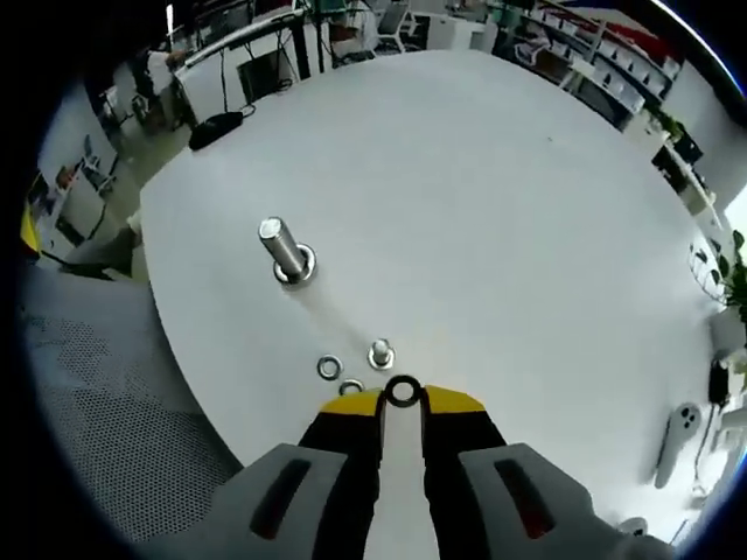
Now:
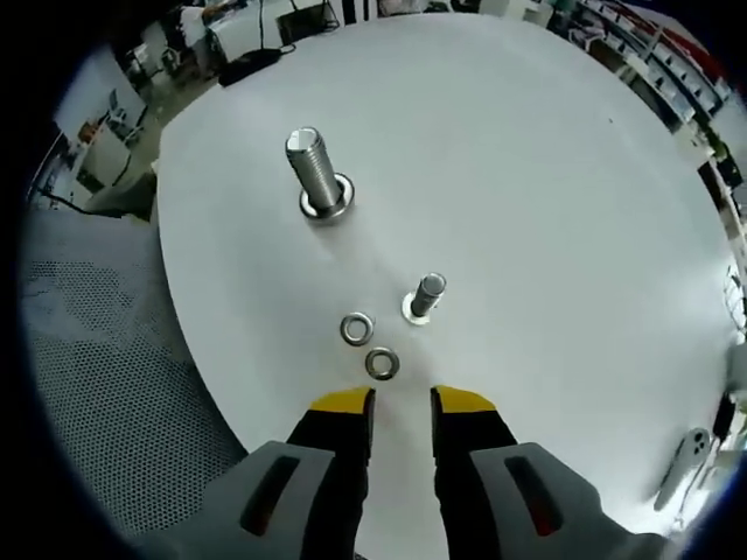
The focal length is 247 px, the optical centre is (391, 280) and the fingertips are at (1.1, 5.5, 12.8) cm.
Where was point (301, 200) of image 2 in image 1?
[275, 269]
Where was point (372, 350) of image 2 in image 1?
[344, 382]
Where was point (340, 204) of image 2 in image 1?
[306, 270]
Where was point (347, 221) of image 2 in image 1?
[313, 282]
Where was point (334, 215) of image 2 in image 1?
[302, 279]
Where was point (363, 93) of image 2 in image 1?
[317, 156]
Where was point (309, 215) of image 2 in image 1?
[282, 280]
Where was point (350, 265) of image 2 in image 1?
[320, 318]
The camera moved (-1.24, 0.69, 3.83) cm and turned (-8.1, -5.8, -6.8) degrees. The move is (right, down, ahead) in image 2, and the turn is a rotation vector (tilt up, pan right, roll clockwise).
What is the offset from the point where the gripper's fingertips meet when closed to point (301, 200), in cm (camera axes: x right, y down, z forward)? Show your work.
Match in image 1: (275, 269)
Lens distortion: too large to triangulate
Depth ≈ 15.1 cm
Right of the camera ≈ -6.0 cm
Down from the camera ≈ -5.4 cm
From the fingertips = (right, down, depth) − fingertips = (-6.0, -5.4, 15.1) − (1.1, 5.5, 12.8) = (-7.1, -10.9, 2.3) cm
Is that point where the fingertips would close? no
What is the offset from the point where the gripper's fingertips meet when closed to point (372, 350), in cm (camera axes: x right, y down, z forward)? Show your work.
Match in image 1: (344, 382)
Lens distortion: too large to triangulate
Depth ≈ 13.9 cm
Right of the camera ≈ -1.1 cm
Down from the camera ≈ 4.1 cm
From the fingertips = (right, down, depth) − fingertips = (-1.1, 4.1, 13.9) − (1.1, 5.5, 12.8) = (-2.2, -1.4, 1.1) cm
Is that point where the fingertips would close? maybe
